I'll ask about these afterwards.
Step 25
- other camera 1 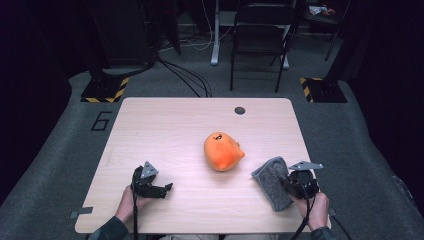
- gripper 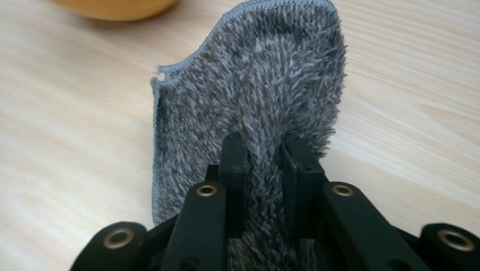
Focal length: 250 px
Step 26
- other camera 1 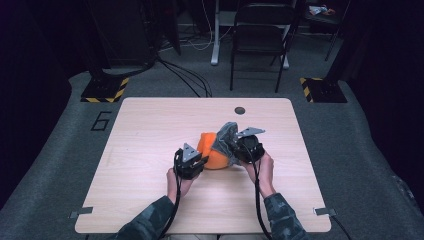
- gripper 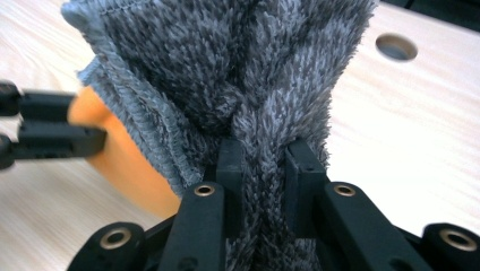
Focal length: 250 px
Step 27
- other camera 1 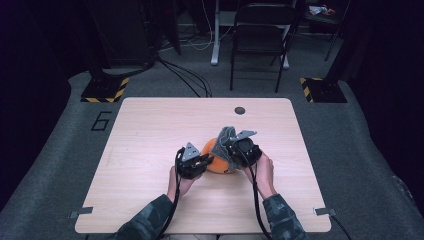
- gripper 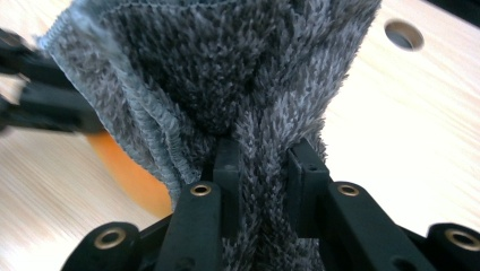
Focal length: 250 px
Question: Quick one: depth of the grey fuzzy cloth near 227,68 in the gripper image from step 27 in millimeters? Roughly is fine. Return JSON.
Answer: {"result_mm": 77}

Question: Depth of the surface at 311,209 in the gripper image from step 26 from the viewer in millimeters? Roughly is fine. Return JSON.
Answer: {"result_mm": 77}

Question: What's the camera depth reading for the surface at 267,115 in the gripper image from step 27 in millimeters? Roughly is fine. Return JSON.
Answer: {"result_mm": 89}

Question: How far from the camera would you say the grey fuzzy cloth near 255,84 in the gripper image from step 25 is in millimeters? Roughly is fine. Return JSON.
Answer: {"result_mm": 100}

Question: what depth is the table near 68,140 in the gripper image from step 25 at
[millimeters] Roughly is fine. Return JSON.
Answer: {"result_mm": 180}

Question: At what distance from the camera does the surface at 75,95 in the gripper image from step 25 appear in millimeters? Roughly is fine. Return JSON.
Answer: {"result_mm": 195}

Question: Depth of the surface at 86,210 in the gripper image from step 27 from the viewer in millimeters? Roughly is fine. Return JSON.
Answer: {"result_mm": 179}

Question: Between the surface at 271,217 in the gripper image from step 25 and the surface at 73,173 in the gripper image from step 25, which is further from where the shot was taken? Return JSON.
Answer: {"result": "surface at 73,173 in the gripper image from step 25"}

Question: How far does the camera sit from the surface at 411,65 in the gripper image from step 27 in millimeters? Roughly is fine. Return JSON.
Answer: {"result_mm": 280}

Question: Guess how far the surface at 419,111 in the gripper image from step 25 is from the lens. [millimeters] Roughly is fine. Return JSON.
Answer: {"result_mm": 191}

